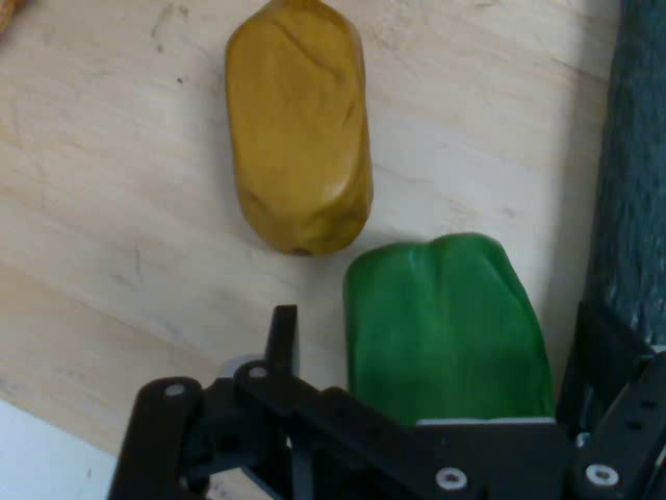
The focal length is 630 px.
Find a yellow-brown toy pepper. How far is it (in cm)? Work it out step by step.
Pixel: (300, 125)
Opposite edges: (231, 132), (368, 123)
Apparent size = sqrt((368 - 231)**2 + (132 - 123)**2) = 137 px
Actual size ~ 4.4 cm
Distance from the camera = focal length * actual size / apparent size = 630 * 4.4 / 137 = 20.2 cm
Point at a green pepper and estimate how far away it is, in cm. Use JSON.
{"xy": [446, 327], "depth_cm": 18.8}
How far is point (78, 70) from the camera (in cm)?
25.5
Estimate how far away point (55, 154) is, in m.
0.248
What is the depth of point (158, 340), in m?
0.235
